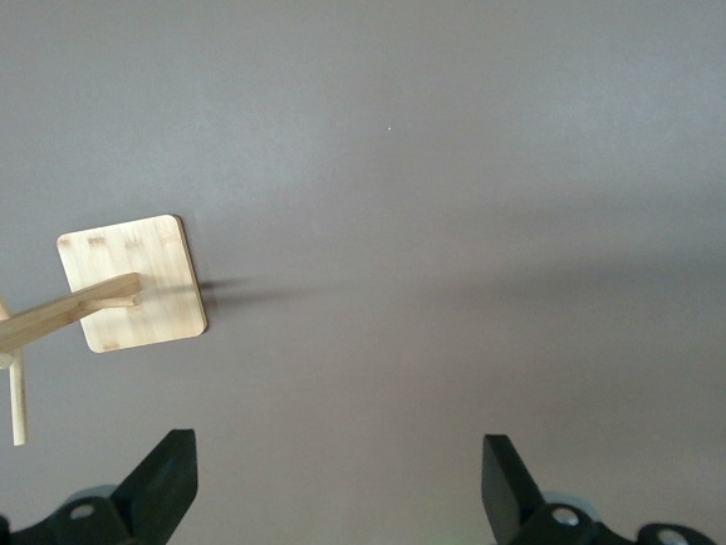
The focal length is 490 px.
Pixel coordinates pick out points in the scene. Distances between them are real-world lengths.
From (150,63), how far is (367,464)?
1.930 ft

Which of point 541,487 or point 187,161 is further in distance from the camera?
point 541,487

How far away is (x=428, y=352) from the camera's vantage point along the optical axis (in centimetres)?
64.4

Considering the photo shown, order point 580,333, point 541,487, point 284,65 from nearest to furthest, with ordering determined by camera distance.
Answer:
point 284,65, point 580,333, point 541,487

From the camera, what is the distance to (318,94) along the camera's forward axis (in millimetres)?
588

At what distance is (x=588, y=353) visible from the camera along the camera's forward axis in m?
0.639

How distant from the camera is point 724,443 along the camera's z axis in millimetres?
656

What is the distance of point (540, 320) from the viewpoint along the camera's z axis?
632mm

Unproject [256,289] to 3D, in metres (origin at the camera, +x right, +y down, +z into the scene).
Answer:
(-0.138, 0.022, 0.635)

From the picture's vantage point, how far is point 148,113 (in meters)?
0.597

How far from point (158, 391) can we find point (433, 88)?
1.754ft

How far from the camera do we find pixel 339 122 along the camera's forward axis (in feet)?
1.945

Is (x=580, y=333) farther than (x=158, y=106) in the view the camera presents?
Yes

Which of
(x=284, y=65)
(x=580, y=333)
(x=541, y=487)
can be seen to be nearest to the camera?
(x=284, y=65)

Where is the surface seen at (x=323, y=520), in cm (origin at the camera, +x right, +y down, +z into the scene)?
(-5.7, 35.8, 69.7)

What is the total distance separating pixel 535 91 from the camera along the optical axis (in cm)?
58.0

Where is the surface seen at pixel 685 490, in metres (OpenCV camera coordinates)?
(0.455, 0.308, 0.671)

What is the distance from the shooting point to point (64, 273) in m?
0.639

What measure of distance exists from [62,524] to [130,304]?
0.455 m

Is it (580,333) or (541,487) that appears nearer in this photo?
(580,333)

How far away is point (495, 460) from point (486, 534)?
663 mm

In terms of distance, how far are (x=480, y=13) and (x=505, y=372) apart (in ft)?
1.467

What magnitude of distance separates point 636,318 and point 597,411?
5.40 inches
